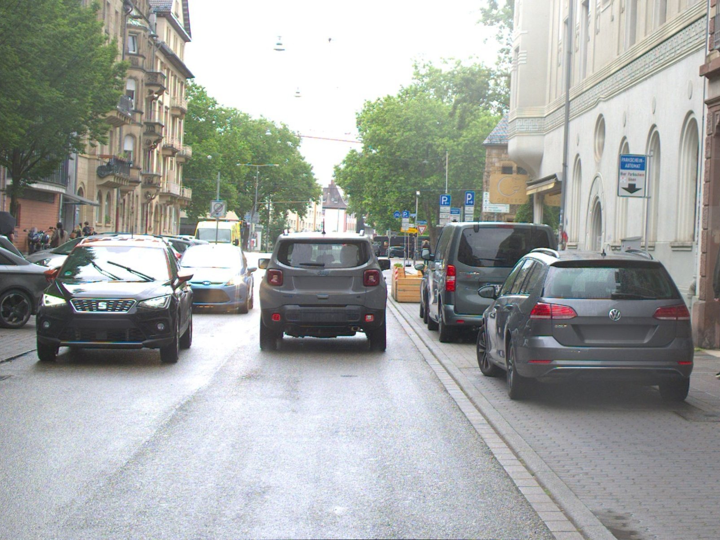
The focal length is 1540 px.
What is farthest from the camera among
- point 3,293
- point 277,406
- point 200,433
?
point 3,293

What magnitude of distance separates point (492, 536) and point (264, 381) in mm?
9025

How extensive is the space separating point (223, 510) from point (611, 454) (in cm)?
360

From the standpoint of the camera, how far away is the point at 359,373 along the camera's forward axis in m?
18.3

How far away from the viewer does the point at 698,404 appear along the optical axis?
15.0 meters

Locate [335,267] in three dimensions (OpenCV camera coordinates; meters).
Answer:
(-0.34, -0.04, 20.80)

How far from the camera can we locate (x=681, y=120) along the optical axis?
2674 centimetres

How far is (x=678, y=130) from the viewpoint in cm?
2687

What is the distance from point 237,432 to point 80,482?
9.54ft

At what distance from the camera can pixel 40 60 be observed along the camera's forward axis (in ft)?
136

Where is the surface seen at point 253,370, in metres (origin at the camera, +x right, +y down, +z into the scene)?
(-1.27, 1.19, 18.31)

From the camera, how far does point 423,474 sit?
1037 centimetres

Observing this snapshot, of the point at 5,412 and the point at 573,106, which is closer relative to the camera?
the point at 5,412

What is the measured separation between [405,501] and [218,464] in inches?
73.3

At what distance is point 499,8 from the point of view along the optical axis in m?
59.7

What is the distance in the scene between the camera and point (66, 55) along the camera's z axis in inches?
1521

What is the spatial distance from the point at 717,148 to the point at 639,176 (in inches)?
131

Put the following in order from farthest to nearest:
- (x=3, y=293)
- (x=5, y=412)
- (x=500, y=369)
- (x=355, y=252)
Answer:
(x=3, y=293) → (x=355, y=252) → (x=500, y=369) → (x=5, y=412)

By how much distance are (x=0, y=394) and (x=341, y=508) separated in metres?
7.02

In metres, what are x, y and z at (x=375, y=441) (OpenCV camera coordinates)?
(0.12, 1.33, 12.04)

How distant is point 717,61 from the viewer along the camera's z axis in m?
24.2

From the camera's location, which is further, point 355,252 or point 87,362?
point 355,252

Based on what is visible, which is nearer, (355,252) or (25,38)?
(355,252)
